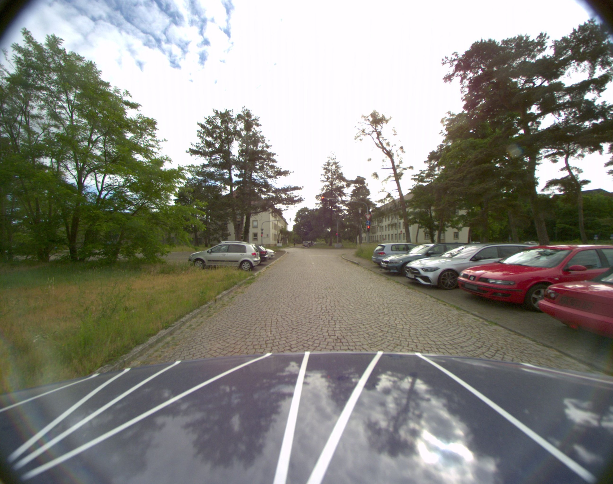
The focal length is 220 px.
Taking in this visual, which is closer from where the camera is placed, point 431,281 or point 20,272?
point 431,281

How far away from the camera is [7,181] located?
7.27m

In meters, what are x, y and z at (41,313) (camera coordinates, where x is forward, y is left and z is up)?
(4.85, 5.99, -1.57)

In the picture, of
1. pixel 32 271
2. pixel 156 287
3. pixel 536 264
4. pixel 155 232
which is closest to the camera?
pixel 536 264

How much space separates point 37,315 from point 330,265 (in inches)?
507

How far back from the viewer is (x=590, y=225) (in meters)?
67.8

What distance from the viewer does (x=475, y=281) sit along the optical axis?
17.9ft

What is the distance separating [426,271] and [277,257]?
17528mm

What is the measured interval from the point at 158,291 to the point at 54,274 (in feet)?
15.8

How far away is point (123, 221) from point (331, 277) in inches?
361

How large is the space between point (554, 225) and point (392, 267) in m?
110

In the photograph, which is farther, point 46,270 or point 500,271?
point 46,270

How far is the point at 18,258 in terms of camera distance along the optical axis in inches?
353

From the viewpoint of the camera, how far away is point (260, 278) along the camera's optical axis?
33.2ft

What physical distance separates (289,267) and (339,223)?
38977 millimetres

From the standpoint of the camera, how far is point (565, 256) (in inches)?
198

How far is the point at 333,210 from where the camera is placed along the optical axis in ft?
178

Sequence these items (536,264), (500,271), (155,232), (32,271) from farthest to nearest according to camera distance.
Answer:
1. (155,232)
2. (32,271)
3. (536,264)
4. (500,271)

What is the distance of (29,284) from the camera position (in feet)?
22.3

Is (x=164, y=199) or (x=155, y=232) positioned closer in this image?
(x=164, y=199)

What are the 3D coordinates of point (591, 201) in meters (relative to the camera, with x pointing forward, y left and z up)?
(67.17, -88.49, 13.39)

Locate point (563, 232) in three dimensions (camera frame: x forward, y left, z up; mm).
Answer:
(74221, -88314, 4022)

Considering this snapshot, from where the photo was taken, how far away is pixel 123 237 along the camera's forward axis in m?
9.44
